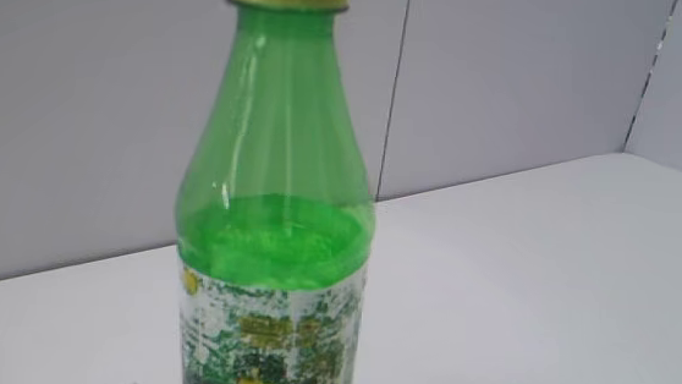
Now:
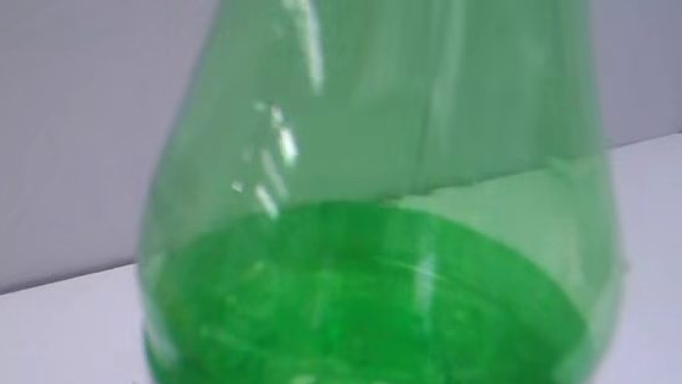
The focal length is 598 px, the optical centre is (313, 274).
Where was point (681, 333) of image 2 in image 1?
[573, 311]
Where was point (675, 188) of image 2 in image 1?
[603, 201]
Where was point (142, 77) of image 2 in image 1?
[160, 111]
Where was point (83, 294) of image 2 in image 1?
[113, 272]
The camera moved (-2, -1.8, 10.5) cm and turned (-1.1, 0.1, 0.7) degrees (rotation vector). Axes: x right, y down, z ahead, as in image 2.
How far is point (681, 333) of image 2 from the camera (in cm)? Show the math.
Same point in image 1: (573, 311)
Lens distortion: small
Without the rotation = (573, 311) rotated by (1.1, -0.1, -0.7) degrees = (572, 296)
Shift in x = 572 - 681 = -109 px
Pixels from centre = 572 - 313 = 259 px
Depth = (focal length × move right - pixels from centre × move ahead) / shift = (598 × (-2) - 259 × 10.5) / (-109) = (-1196 - 2719.5) / (-109) = -3915.5 / (-109) = 35.9 cm
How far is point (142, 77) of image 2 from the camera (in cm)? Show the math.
Same point in image 1: (160, 111)
Lens distortion: small
Without the rotation = (160, 111) rotated by (1.1, -0.1, -0.7) degrees = (156, 100)
Shift in y = 100 - 77 = 23 px
Pixels from centre = 100 - 274 = -174 px
Depth = (focal length × move down - pixels from centre × move ahead) / shift = (598 × (-1.8) - (-174) × 10.5) / 23 = (-1076.4 - (-1827)) / 23 = 750.6 / 23 = 32.6 cm
